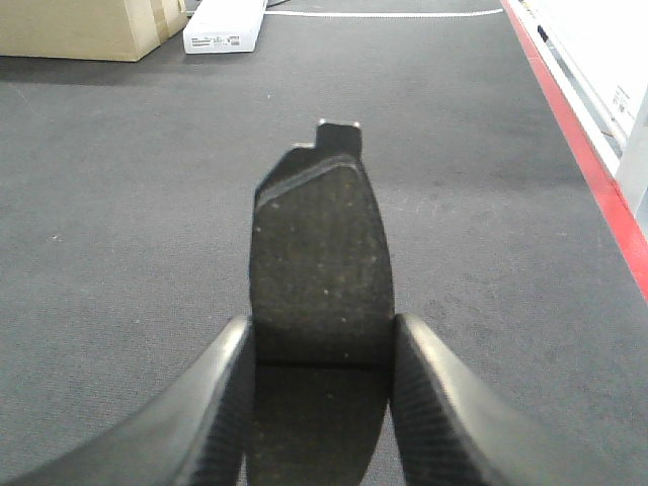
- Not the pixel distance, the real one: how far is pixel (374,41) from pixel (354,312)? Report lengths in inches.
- 39.5 in.
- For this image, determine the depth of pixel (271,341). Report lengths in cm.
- 13.9 cm.
